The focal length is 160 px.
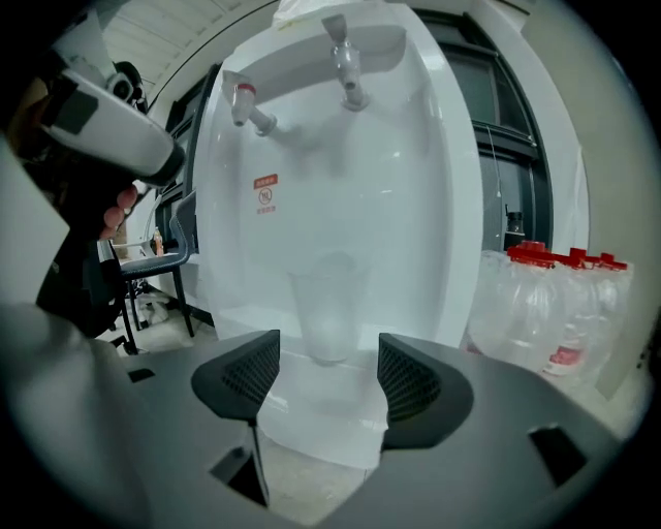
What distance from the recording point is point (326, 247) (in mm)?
146

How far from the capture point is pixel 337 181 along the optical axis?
133 millimetres

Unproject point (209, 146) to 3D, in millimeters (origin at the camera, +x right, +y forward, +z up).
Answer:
(-152, 140, 144)

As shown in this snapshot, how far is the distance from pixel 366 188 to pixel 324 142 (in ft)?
0.208

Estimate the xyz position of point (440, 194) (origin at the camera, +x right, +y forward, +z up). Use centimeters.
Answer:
(8.7, 10.2, 5.2)

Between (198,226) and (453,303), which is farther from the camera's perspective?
(198,226)

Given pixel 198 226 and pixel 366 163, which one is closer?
pixel 366 163

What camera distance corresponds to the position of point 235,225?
0.575ft

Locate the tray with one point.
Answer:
[319, 407]

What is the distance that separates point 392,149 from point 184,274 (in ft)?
4.169

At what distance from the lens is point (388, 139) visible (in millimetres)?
112

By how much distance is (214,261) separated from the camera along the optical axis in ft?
0.571

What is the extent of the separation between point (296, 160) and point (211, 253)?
6.02 inches

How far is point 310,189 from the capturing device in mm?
141

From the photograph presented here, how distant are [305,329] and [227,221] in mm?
160

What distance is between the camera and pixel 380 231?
129 millimetres

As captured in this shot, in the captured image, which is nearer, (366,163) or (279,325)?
(366,163)

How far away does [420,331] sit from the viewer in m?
0.130
